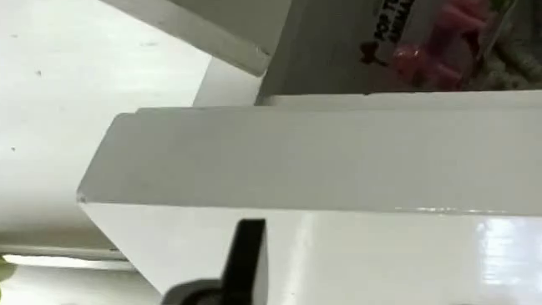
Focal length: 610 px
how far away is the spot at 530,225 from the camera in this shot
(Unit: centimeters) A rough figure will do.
25

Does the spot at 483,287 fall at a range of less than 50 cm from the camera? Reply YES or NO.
YES

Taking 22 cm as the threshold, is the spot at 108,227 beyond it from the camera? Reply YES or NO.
YES

